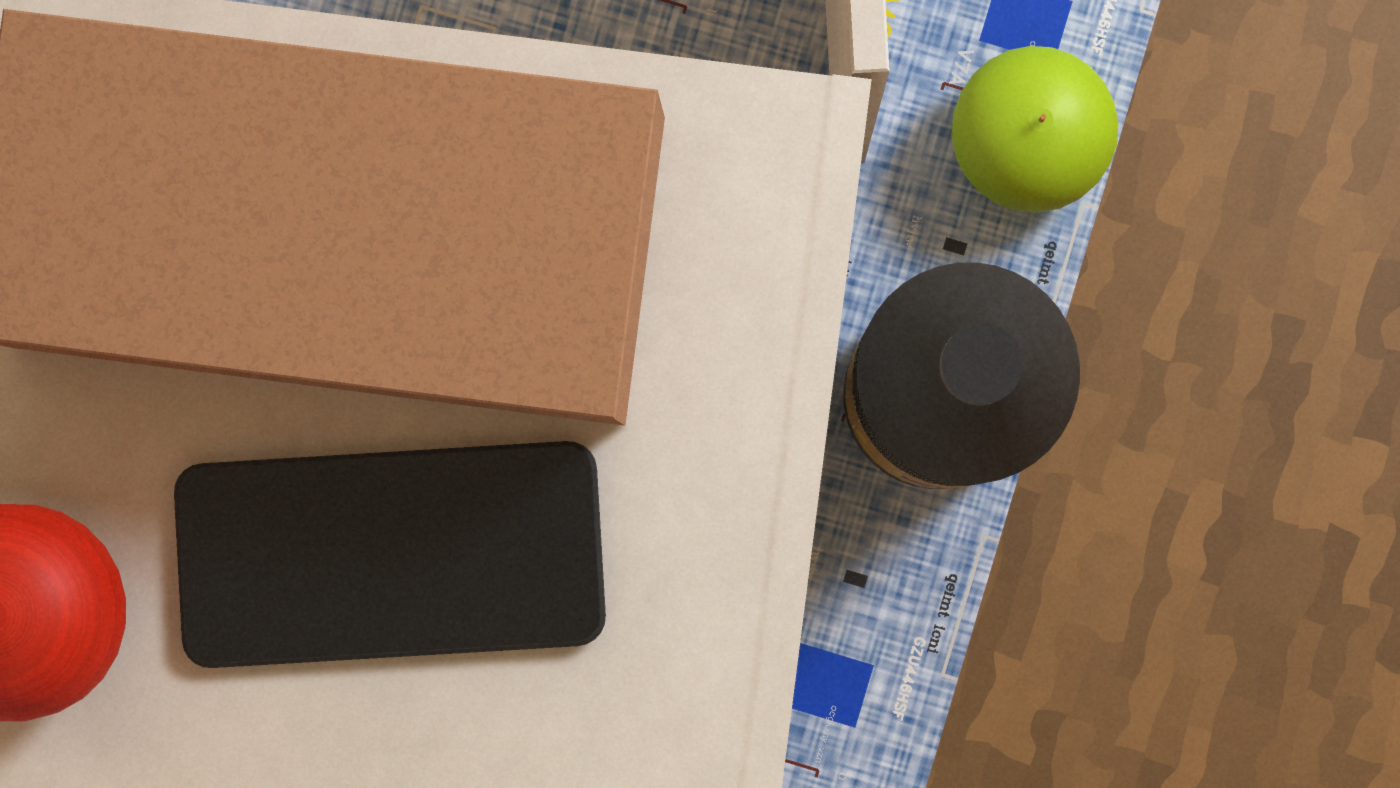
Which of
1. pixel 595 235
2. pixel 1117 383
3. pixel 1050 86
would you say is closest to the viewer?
pixel 595 235

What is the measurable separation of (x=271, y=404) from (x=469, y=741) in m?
0.145

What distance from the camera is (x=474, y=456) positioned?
1.143 metres

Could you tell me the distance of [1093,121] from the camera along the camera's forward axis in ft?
4.575

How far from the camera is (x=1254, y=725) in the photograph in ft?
7.220

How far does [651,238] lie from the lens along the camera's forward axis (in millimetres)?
1153

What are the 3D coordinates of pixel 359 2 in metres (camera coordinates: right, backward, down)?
(-0.162, -1.468, -0.186)

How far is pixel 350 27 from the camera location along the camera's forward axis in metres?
1.158

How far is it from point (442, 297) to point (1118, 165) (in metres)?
1.215

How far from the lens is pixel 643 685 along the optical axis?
1.146m

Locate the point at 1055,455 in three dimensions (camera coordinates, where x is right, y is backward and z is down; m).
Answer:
(0.254, -2.211, 0.044)

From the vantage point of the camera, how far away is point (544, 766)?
1146 millimetres

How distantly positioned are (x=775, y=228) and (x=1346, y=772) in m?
1.179

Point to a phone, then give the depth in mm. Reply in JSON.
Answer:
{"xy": [389, 554], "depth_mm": 1142}

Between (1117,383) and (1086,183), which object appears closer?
(1086,183)

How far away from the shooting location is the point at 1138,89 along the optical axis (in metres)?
2.220

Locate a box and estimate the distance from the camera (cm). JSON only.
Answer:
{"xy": [323, 216], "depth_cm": 107.7}

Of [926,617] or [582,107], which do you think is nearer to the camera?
[582,107]

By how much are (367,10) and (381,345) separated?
0.429 meters
